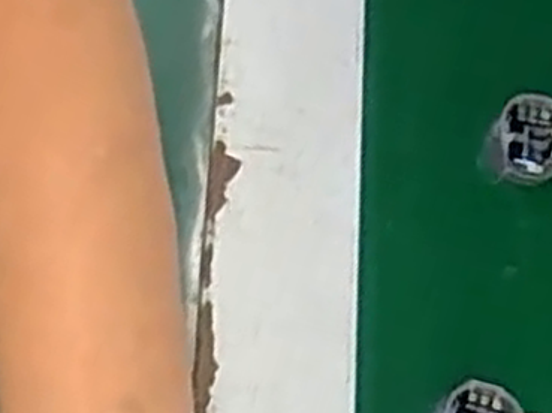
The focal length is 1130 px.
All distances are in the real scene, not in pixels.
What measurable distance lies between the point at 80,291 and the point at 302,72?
0.132m

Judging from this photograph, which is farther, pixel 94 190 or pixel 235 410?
pixel 235 410

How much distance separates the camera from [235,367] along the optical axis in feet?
1.114

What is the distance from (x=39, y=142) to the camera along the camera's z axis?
28.4 centimetres

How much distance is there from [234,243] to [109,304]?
0.081 m

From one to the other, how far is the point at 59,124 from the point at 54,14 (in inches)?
1.28

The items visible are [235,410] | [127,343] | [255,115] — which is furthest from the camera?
[255,115]

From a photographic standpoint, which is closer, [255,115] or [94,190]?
[94,190]

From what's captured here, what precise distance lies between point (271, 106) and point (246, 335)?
0.079 meters

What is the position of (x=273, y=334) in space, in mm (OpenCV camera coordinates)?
(-1, 39, 343)

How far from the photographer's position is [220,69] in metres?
0.374

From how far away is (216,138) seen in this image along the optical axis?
369 millimetres

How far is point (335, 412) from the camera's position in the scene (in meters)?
0.337

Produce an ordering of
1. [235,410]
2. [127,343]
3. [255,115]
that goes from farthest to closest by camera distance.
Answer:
[255,115] → [235,410] → [127,343]

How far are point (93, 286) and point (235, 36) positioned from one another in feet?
0.435

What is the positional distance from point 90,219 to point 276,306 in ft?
0.274

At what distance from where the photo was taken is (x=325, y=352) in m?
0.343

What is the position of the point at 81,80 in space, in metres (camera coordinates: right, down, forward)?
(-0.051, -0.033, 0.294)

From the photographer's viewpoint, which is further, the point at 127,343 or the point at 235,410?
the point at 235,410

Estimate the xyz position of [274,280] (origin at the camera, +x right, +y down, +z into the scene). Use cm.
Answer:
(-0.1, 2.3, 35.2)

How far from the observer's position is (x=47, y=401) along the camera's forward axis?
27.7cm

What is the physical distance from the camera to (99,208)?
0.943ft

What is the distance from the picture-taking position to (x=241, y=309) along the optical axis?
34.7cm
